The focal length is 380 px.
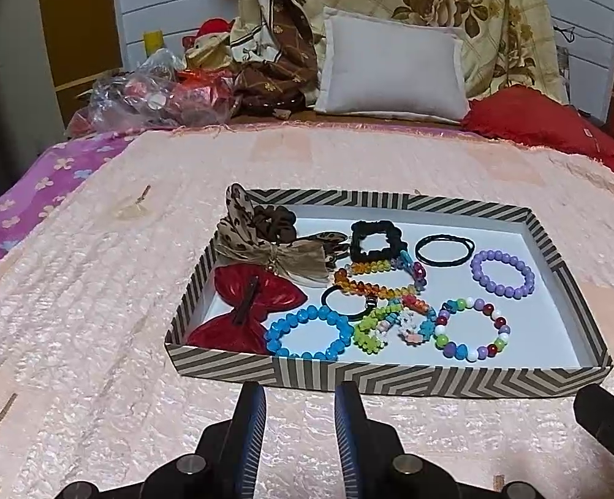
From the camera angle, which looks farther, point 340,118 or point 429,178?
point 340,118

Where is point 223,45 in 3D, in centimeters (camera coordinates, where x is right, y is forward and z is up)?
(-23.6, 96.2, 59.8)

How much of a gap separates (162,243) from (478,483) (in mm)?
381

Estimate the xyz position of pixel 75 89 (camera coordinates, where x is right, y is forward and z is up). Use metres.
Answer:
(-0.864, 1.140, 0.638)

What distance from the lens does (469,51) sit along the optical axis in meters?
0.947

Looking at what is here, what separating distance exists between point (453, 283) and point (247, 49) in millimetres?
901

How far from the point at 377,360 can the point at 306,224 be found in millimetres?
192

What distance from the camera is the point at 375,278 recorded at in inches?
13.31

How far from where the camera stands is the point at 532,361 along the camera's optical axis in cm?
25.1

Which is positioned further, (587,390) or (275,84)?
(275,84)

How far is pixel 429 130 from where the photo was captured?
69.3 cm

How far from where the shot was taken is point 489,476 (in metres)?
0.183

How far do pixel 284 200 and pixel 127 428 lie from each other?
28.2 centimetres

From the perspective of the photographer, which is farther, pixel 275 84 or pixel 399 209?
pixel 275 84

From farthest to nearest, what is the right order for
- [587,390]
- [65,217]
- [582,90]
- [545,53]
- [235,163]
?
1. [582,90]
2. [545,53]
3. [235,163]
4. [65,217]
5. [587,390]

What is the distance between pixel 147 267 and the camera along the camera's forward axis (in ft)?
1.217

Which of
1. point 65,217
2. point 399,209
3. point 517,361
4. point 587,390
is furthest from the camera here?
point 65,217

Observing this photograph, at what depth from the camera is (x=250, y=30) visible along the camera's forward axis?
95.0cm

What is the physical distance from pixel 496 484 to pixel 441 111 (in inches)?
35.29

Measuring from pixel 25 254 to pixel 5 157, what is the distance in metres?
1.411

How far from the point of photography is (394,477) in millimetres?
68

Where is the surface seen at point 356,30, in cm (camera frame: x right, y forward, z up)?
(14.2, 94.6, 63.2)

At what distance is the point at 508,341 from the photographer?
0.269 m
